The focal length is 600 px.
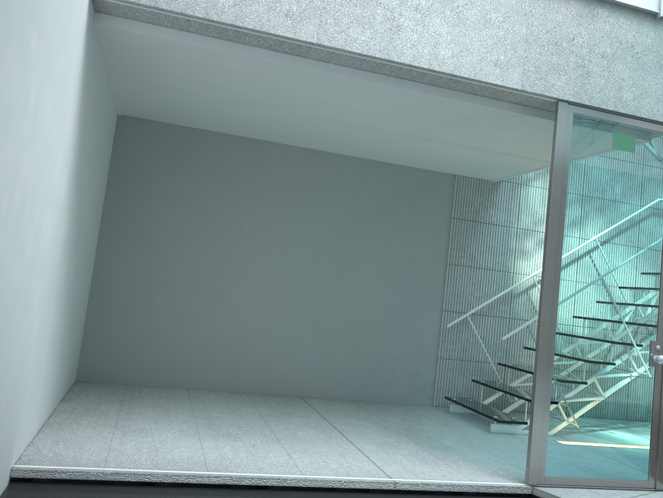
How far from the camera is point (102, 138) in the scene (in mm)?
3854

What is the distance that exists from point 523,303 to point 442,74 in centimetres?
296

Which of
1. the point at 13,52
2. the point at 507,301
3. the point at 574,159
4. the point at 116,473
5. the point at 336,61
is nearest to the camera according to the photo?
the point at 13,52

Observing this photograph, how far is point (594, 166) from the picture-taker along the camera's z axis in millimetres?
3350

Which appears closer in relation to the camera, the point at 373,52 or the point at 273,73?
the point at 373,52

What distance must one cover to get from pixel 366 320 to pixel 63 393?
235 cm

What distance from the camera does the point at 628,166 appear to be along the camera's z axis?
11.2ft

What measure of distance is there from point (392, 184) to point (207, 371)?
7.06 feet

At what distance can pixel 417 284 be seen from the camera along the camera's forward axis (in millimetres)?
5178

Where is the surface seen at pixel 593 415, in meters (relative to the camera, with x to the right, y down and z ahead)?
(1.40, 0.89, 3.29)

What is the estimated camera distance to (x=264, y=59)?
3.04 metres

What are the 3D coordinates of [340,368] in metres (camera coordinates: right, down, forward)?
(0.07, 0.97, 4.97)

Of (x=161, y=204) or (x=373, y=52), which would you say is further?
(x=161, y=204)

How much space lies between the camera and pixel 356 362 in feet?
16.4

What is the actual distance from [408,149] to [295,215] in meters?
1.05

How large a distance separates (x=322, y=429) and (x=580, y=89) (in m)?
2.52

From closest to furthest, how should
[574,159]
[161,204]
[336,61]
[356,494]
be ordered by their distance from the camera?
[356,494] < [336,61] < [574,159] < [161,204]

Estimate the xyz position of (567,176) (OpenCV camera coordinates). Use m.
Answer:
(1.29, -0.40, 3.30)

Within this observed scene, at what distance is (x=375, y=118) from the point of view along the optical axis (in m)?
3.88

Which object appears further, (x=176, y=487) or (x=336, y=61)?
(x=336, y=61)

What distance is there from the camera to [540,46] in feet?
10.6

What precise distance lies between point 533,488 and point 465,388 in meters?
2.13

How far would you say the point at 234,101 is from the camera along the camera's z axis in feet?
12.7
